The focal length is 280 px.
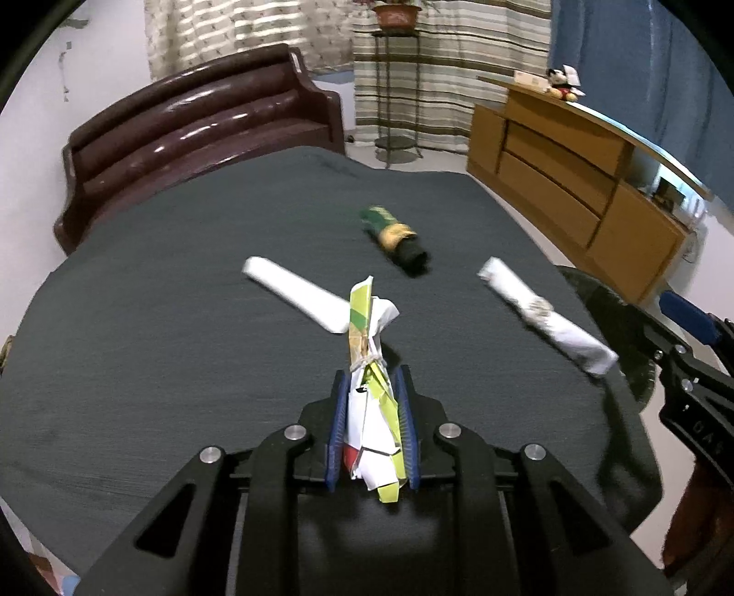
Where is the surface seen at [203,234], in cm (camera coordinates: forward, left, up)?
(24.2, 17.0, 7.6)

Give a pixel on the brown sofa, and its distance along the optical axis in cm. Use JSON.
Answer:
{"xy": [202, 138], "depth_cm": 126.4}

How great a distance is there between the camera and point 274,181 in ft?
1.040

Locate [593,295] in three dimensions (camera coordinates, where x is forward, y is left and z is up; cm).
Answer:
(33.3, -33.9, 2.1)

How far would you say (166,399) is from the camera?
0.430 ft

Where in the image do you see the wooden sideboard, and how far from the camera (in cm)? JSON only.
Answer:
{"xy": [574, 184], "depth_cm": 84.6}

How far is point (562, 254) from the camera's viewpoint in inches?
41.79

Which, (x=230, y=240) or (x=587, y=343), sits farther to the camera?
(x=230, y=240)

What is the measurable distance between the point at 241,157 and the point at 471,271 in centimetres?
148.4

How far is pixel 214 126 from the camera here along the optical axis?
4.152 feet

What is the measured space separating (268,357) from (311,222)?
0.138 m

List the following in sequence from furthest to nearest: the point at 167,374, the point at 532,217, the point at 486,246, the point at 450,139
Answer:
the point at 450,139
the point at 532,217
the point at 486,246
the point at 167,374

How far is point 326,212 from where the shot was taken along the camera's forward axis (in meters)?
0.251

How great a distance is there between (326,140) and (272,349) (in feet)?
5.312

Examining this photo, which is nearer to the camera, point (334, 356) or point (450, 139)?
point (334, 356)

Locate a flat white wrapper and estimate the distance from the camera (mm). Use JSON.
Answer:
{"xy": [294, 294], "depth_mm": 179}

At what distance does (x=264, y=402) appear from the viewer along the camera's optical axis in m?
0.134

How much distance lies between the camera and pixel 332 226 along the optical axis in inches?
9.21

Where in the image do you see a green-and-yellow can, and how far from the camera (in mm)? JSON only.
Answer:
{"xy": [395, 234], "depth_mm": 198}

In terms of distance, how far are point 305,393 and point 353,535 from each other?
0.075m

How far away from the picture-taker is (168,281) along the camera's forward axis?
0.651ft
